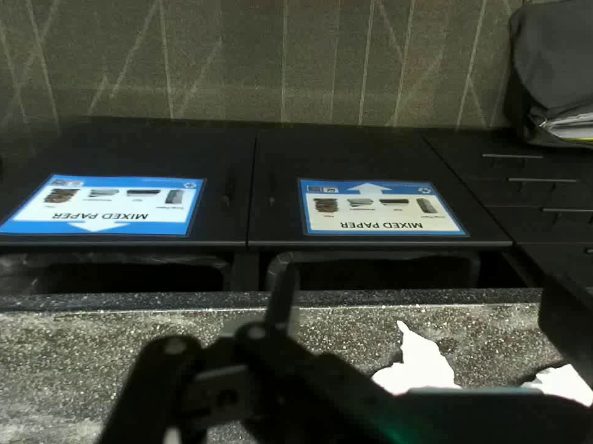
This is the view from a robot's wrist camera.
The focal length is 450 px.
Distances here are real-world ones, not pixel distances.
Between the spot at pixel (385, 258) and the spot at pixel (184, 39), how far is it?
32.4 inches
Is the separation between the spot at pixel (12, 349) and the camera under 10 inches? Answer yes or no.
no
ok so the spot at pixel (238, 105) and the spot at pixel (448, 423), which one is further away from the camera in this shot
the spot at pixel (238, 105)
Which object, the spot at pixel (385, 258) or the spot at pixel (184, 39), has more distance to the camera?
the spot at pixel (184, 39)
Please report the distance between the lens and the spot at pixel (356, 150).
44.3 inches
Please compute the straight-line distance between the spot at pixel (238, 105) and the spot at pixel (448, 423).
50.7 inches
Estimate the distance between the camera and the spot at pixel (325, 335).
23.5 inches
